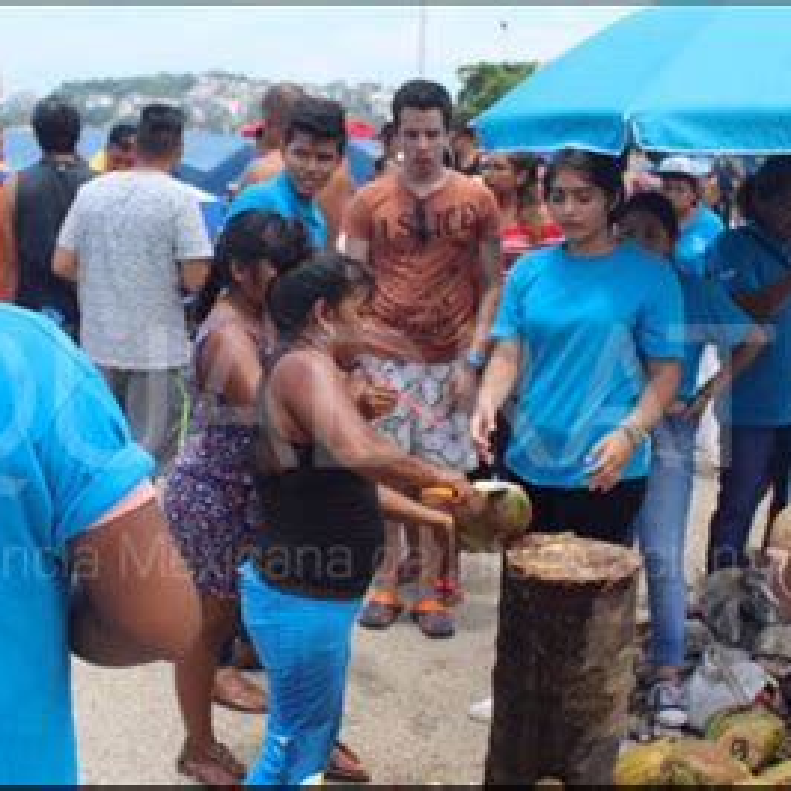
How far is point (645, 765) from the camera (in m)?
3.189
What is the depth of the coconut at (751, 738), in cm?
336.9
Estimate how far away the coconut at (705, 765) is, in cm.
311.5
